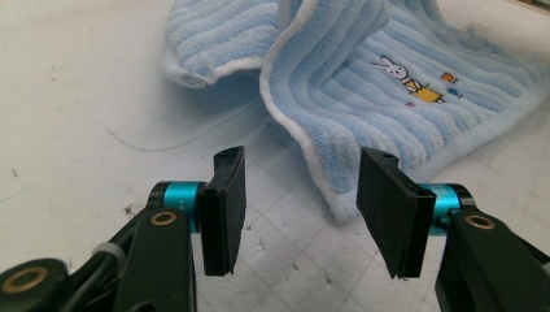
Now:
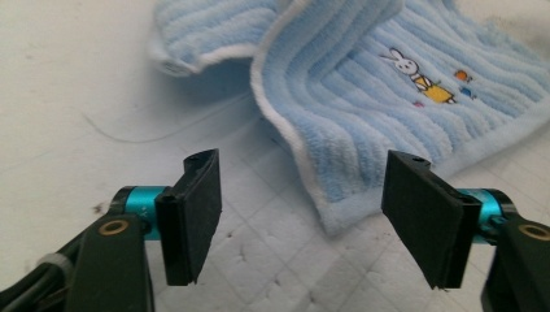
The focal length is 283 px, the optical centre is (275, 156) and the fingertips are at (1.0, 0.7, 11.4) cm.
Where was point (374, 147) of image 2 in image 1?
[373, 142]
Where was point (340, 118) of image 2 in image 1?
[341, 119]
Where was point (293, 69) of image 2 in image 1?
[296, 78]
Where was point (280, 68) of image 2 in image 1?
[285, 77]
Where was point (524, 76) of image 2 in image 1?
[504, 75]
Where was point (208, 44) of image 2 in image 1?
[220, 58]
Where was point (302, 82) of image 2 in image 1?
[304, 89]
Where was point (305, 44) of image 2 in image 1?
[306, 55]
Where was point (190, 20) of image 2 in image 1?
[200, 38]
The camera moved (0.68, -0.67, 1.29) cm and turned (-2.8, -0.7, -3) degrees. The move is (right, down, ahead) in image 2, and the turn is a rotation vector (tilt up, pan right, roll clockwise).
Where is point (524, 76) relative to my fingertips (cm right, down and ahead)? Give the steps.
In image 1: (504, 75)
Lens distortion: small
Corrected for the turn = (504, 75) rotated by (2.8, 0.7, 3) degrees = (518, 71)
Parallax in x = 518 − 524 = -6 px, too small to triangulate
Depth ≈ 22.2 cm
Right of the camera ≈ 19.8 cm
Down from the camera ≈ -6.4 cm
From the fingertips = (right, down, depth) − fingertips = (19.8, -6.4, 22.2) − (1.0, 0.7, 11.4) = (18.8, -7.1, 10.8) cm
Between the fingers? no
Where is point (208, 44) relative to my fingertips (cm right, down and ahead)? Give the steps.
In image 1: (220, 58)
Lens distortion: small
Corrected for the turn = (220, 58) rotated by (2.8, 0.7, 3) degrees = (228, 40)
Parallax in x = 228 − 208 = 20 px
Pixels from centre = 228 − 275 = -47 px
Depth = (focal length × move right − pixels from centre × move ahead) / parallax = (283 × 0.68 − (-47) × 1.29) / 20 = (192.44 − (-60.63)) / 20 = 253.07 / 20 = 12.7 cm
Right of the camera = (x − centre x) × depth / focal length = (208 − 275) × 12.7 / 283 = -3.0 cm
Down from the camera = (y − centre y) × depth / focal length = (44 − 156) × 12.7 / 283 = -5.0 cm
From the fingertips = (right, down, depth) − fingertips = (-3.0, -5.0, 12.7) − (1.0, 0.7, 11.4) = (-4.0, -5.7, 1.3) cm
Between the fingers? no
